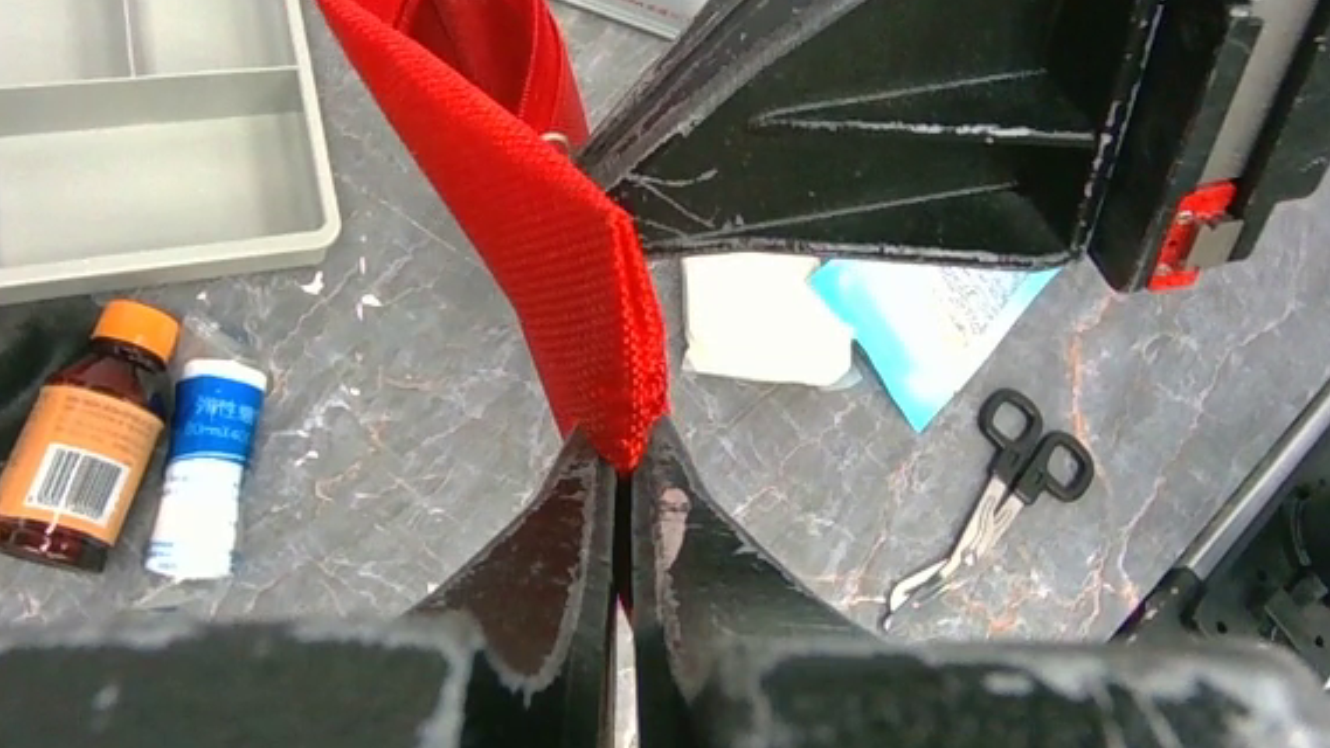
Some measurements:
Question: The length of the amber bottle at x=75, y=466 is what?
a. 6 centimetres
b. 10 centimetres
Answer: b.

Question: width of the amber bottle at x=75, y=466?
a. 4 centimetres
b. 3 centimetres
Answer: a.

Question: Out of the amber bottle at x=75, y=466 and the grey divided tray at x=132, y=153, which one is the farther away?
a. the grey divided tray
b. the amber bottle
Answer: a.

